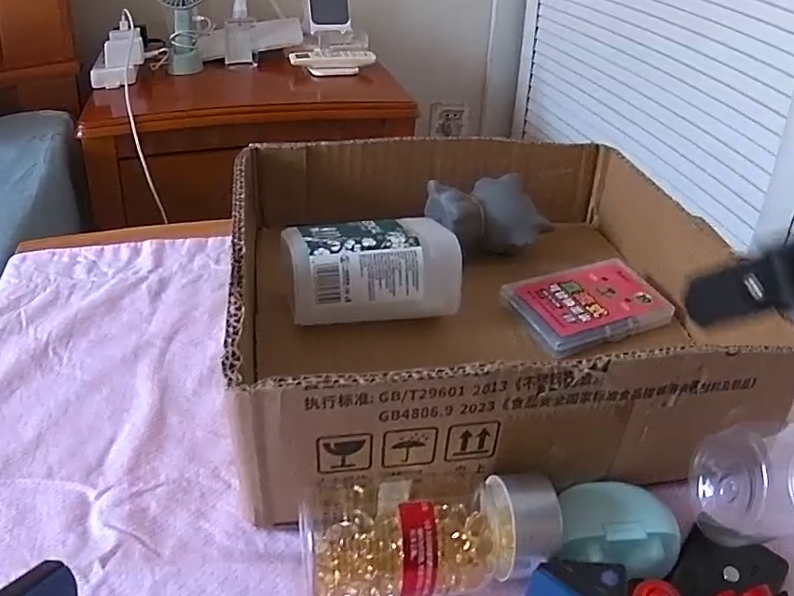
(1) Which way should the wrist camera pan, right or left, to push the teal case at (617, 523) out of the image soonest?
Solution: left
(2) Which image direction, right or left, takes a centred tool toward the pink cloth at (104, 430)?
Solution: left
(3) Ranking the objects by how close they appear to the image's bottom edge, closest first, does the grey toy rank above the capsule bottle at (422, 538)?
Solution: no
